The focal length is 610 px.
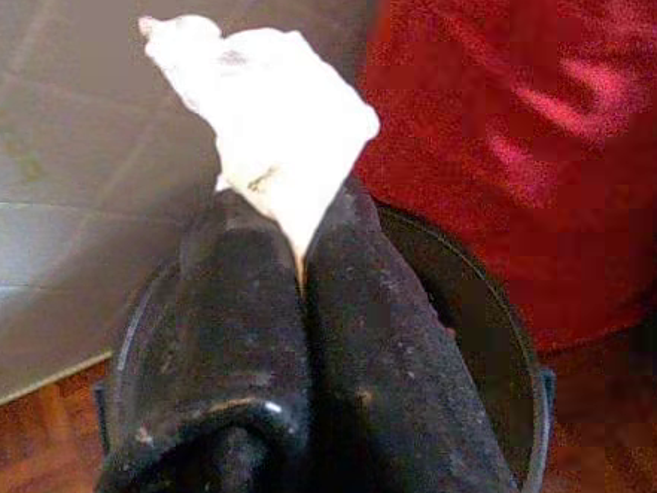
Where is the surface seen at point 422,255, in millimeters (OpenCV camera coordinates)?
(69, 7, 457)

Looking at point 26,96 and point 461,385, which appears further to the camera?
point 26,96

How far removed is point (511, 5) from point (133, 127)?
0.24 m

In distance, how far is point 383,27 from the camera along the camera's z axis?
0.34 m

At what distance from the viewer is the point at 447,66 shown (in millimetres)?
318

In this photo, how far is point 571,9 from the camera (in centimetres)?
26.5

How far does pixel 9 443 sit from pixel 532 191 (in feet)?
1.95

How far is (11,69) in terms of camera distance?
1.010 feet

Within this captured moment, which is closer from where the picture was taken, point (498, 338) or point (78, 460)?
point (498, 338)

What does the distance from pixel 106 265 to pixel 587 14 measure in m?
0.41

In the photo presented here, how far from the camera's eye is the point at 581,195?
42.7 centimetres

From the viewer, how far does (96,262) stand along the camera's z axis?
1.643 feet

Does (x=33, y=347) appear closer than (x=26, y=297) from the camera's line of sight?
No

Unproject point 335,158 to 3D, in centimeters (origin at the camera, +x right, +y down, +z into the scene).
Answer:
(0.1, -1.2, 8.2)

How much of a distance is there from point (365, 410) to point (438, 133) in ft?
1.05

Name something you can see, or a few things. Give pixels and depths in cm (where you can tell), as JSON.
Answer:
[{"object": "crumpled white tissue", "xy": [264, 124]}, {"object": "black bin", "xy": [496, 344], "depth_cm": 44.7}]

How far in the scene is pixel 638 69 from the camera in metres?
0.30

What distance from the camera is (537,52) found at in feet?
0.95
